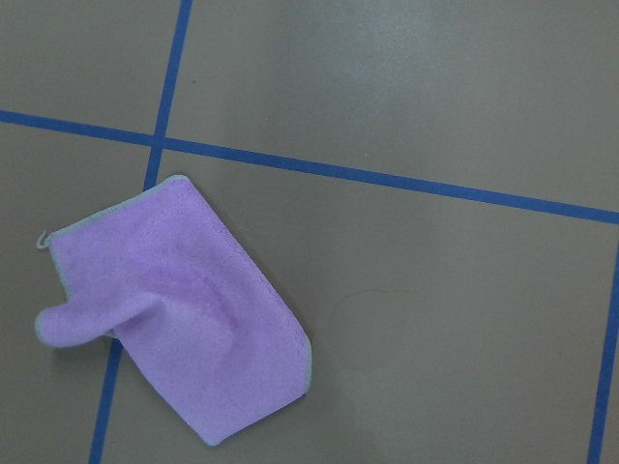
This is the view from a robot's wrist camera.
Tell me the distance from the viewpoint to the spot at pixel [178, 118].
~38.7 cm
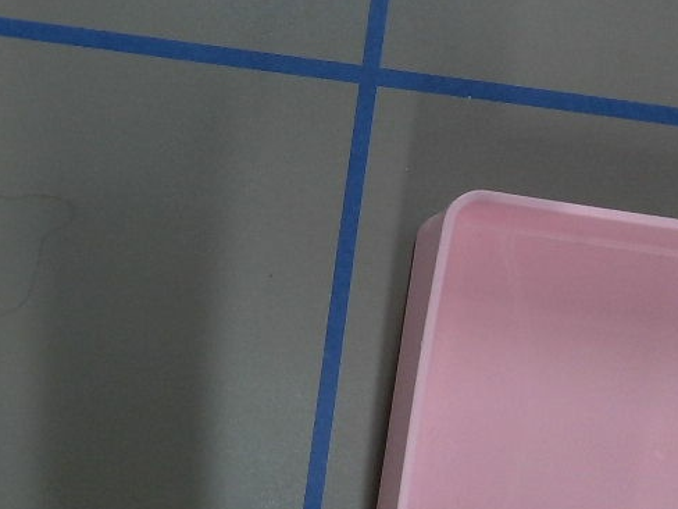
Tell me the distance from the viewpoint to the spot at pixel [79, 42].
~34.4 cm
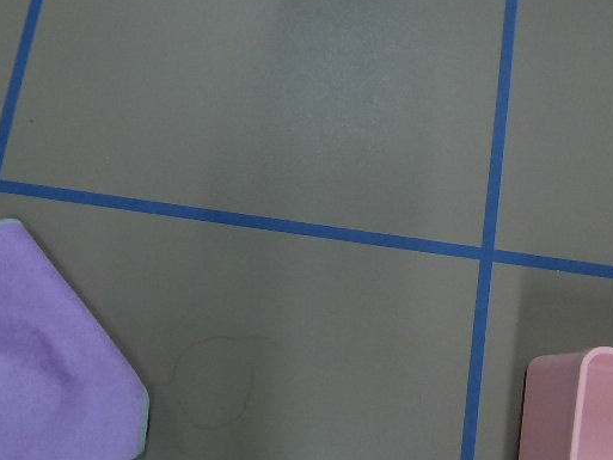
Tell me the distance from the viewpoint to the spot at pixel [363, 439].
~41.1 cm
